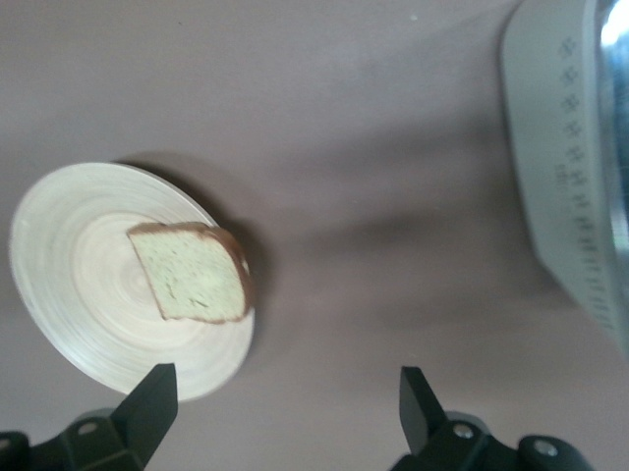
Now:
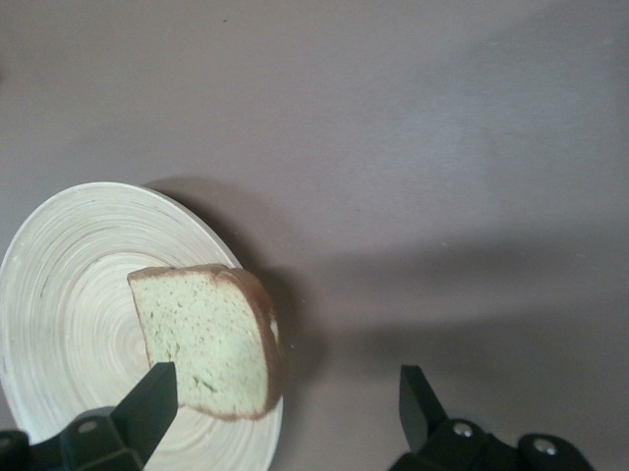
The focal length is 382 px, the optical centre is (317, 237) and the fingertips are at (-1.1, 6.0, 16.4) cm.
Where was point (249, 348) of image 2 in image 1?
[230, 279]
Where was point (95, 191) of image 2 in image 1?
[89, 169]
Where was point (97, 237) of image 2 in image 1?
[94, 202]
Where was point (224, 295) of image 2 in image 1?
[209, 246]
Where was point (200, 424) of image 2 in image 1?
[196, 328]
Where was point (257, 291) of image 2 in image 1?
[232, 243]
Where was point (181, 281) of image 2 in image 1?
[174, 236]
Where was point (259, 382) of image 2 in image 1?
[239, 299]
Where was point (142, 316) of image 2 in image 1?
[142, 259]
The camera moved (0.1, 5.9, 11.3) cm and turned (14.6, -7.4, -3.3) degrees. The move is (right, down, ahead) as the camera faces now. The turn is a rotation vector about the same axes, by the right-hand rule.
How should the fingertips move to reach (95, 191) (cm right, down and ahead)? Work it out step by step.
Match in image 1: (89, 169)
Lens distortion: small
Corrected for the turn = (89, 169) rotated by (-14.6, 7.4, 3.3) degrees = (156, 258)
Disparity in y = 258 - 191 = 67 px
Pixels from centre = 258 - 237 = 21 px
Depth = (focal length * move down - pixels from centre * move ahead) / disparity = (382 * 5.9 - 21 * 11.3) / 67 = (2253.8 - 237.3) / 67 = 2016.5 / 67 = 30.1 cm
Right of the camera ≈ -17.7 cm
Down from the camera ≈ -3.6 cm
From the fingertips = (right, down, depth) - fingertips = (-17.7, -3.6, 30.1) - (-1.1, 6.0, 16.4) = (-16.6, -9.6, 13.7) cm
If I closed now, would that point be between the fingertips? no
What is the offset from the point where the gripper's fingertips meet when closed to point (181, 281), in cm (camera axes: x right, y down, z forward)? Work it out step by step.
Match in image 1: (174, 236)
Lens distortion: small
Corrected for the turn = (174, 236) rotated by (-14.6, 7.4, 3.3) degrees = (222, 327)
Disparity in y = 327 - 281 = 46 px
Pixels from centre = 327 - 237 = 90 px
Depth = (focal length * move down - pixels from centre * move ahead) / disparity = (382 * 5.9 - 90 * 11.3) / 46 = (2253.8 - 1017) / 46 = 1236.8 / 46 = 26.9 cm
Right of the camera = (x - centre x) * depth / focal length = (181 - 317) * 26.9 / 382 = -9.6 cm
Down from the camera = (y - centre y) * depth / focal length = (281 - 237) * 26.9 / 382 = 3.1 cm
From the fingertips = (right, down, depth) - fingertips = (-9.6, 3.1, 26.9) - (-1.1, 6.0, 16.4) = (-8.5, -2.9, 10.5) cm
If I closed now, would that point be between the fingertips? no
